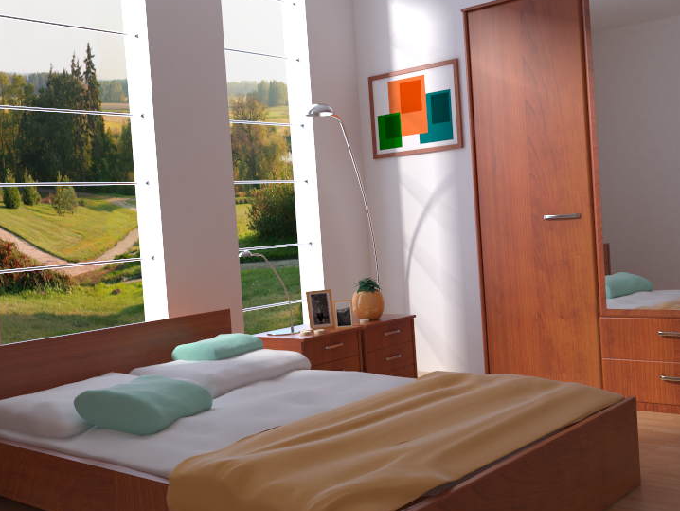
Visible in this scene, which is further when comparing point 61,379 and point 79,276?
point 79,276

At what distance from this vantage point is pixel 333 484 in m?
2.02

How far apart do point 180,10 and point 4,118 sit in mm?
2085

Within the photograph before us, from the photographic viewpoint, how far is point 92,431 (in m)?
2.72

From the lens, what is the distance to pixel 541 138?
162 inches

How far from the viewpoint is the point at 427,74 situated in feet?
16.5

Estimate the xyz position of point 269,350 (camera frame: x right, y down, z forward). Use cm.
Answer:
(-31, 42, 373)

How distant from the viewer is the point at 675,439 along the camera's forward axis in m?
3.40

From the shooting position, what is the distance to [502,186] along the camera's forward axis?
425 cm

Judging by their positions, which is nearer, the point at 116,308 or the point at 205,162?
the point at 205,162

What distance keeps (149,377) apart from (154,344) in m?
0.76

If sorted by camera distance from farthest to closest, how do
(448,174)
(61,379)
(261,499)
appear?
1. (448,174)
2. (61,379)
3. (261,499)

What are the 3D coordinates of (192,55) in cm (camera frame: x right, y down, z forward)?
(-76, -103, 430)

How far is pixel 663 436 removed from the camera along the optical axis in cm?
345

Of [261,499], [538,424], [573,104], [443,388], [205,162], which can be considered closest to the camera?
[261,499]

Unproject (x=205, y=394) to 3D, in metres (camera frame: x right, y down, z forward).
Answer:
(-0.48, 0.50, 2.99)

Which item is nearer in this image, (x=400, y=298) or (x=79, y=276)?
(x=400, y=298)

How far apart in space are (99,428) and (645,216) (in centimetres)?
252

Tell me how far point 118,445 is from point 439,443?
990 millimetres

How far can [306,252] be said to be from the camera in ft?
16.8

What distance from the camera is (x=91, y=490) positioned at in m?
2.46

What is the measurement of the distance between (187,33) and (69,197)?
2.19m

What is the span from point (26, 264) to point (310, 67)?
96.3 inches
